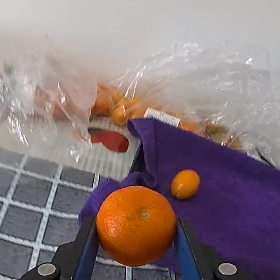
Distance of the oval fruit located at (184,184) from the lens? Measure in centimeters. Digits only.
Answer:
27.5
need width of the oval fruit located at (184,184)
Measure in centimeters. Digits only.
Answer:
3.3
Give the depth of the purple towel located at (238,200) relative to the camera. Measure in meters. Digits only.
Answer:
0.318
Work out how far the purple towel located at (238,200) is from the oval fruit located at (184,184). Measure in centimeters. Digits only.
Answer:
10.3
